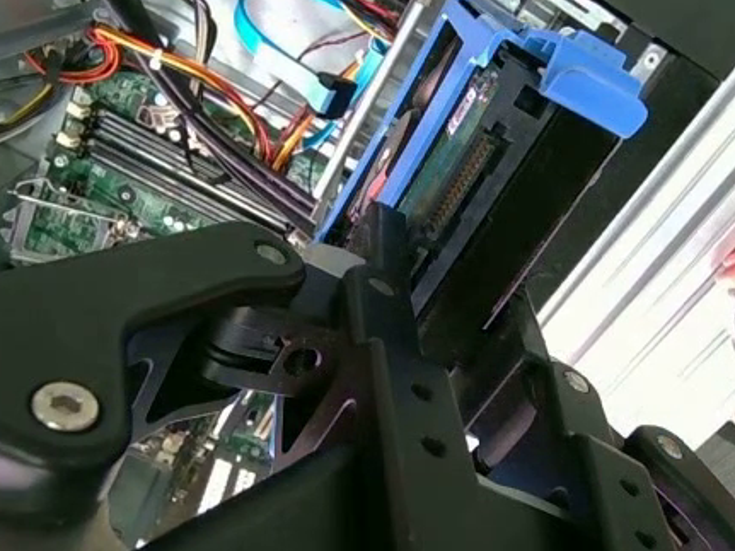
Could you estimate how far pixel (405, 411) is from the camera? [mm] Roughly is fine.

84 millimetres

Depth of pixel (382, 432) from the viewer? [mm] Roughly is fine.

80 millimetres

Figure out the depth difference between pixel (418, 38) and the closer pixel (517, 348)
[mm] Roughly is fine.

133 millimetres

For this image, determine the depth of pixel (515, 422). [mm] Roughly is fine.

122 millimetres

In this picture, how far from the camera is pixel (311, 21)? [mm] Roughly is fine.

399 millimetres

